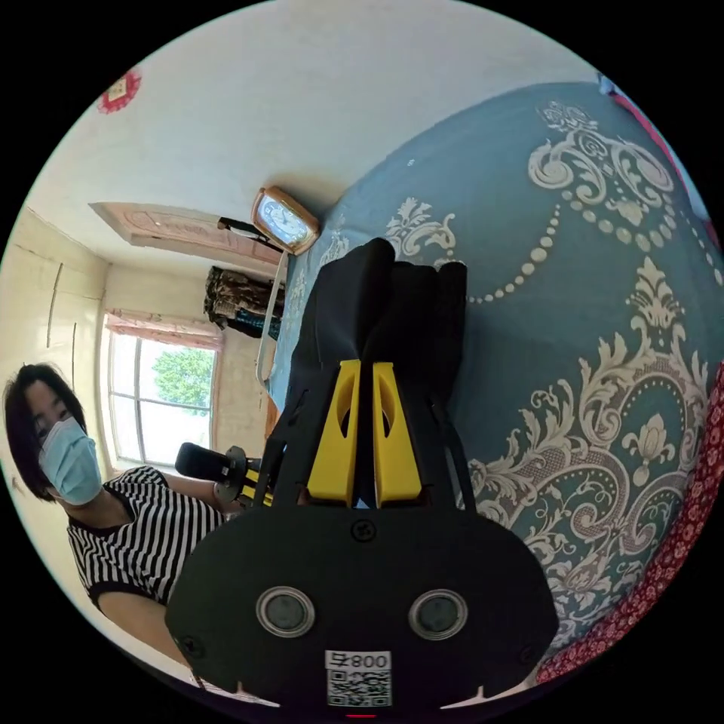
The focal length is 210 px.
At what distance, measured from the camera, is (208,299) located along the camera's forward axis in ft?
5.640

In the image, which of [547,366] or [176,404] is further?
[176,404]

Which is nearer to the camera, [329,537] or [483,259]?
[329,537]

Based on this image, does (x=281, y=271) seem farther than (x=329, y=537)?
Yes

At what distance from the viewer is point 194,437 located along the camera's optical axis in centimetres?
249.6

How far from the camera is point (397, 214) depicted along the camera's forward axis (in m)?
0.353

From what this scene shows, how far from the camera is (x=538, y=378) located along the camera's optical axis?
14.8 cm

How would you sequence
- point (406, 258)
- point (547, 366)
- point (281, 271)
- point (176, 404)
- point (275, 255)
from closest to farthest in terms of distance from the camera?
1. point (547, 366)
2. point (406, 258)
3. point (281, 271)
4. point (275, 255)
5. point (176, 404)

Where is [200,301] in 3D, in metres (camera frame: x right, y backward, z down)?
(-2.088, -2.113, -0.833)

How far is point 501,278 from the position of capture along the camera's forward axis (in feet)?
0.614

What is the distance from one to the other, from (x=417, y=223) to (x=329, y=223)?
1.689 ft

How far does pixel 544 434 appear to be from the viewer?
0.445ft

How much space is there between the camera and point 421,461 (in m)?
0.067

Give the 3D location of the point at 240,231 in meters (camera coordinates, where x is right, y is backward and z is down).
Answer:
(-0.717, -0.937, -0.773)

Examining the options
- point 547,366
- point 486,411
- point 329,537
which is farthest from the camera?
point 486,411

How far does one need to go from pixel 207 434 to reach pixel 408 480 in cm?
362.8

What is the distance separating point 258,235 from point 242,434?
107.83 inches

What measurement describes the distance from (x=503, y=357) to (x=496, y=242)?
136 millimetres

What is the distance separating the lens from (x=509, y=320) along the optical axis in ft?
0.585

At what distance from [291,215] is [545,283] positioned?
89.7 centimetres

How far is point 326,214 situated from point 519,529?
3.347 feet

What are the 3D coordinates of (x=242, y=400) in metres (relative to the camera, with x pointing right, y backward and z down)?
(-1.735, -2.668, 0.459)

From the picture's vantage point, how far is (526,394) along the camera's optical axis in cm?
15.6
